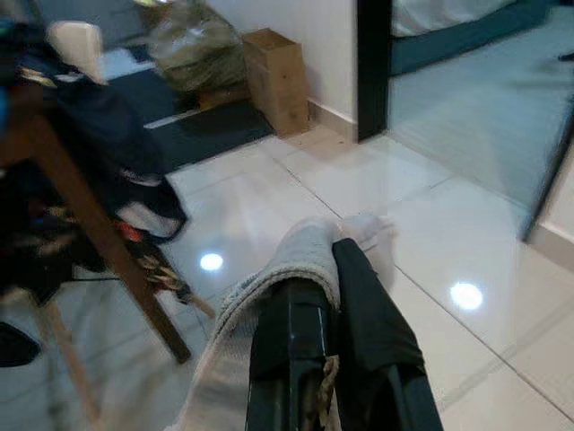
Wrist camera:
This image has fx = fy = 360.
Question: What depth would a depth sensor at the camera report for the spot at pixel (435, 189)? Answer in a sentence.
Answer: It's about 48.2 inches away.

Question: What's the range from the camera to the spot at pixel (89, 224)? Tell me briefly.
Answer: 23.5 inches from the camera.

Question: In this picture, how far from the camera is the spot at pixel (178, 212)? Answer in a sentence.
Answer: The spot at pixel (178, 212) sits about 30.5 inches away.

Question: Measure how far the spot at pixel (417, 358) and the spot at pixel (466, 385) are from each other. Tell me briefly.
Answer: Close to 33.8 inches.

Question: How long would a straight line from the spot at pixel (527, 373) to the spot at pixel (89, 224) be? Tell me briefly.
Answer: roughly 36.1 inches

